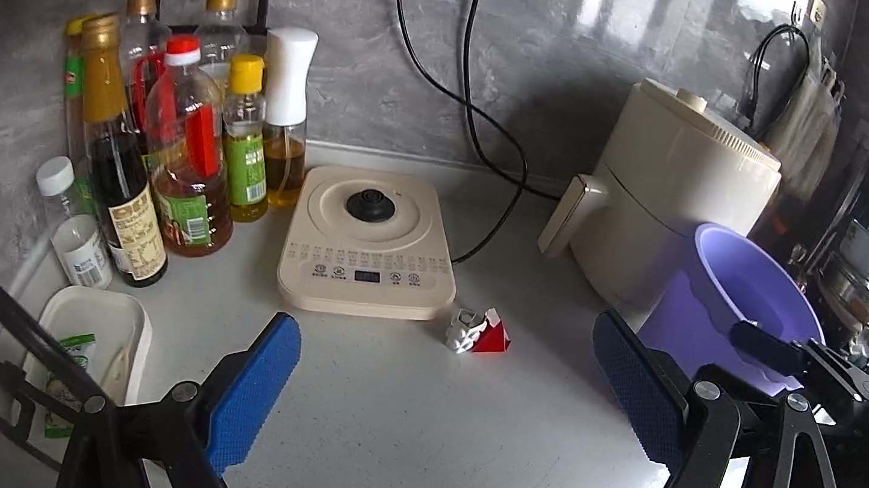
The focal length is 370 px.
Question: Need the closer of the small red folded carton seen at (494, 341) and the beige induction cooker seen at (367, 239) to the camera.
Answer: the small red folded carton

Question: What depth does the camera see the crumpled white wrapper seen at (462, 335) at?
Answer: 30.8 cm

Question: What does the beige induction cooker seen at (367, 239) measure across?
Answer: 17.2 cm

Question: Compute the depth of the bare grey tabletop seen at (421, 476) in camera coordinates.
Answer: 22.1 cm

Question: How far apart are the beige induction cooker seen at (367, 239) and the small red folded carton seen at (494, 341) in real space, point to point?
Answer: 16.5 cm

